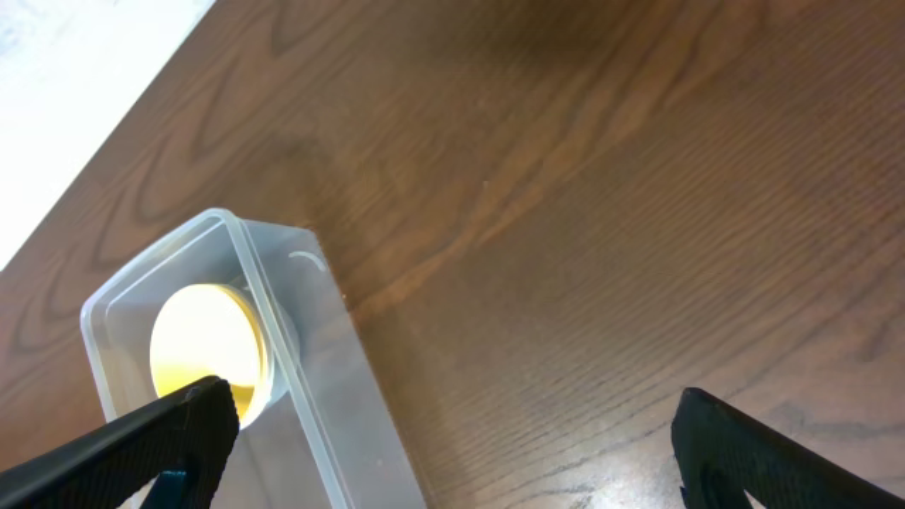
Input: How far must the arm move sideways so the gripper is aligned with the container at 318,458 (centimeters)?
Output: left 7.8 centimeters
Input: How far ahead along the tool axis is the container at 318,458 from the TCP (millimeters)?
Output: 126 millimeters
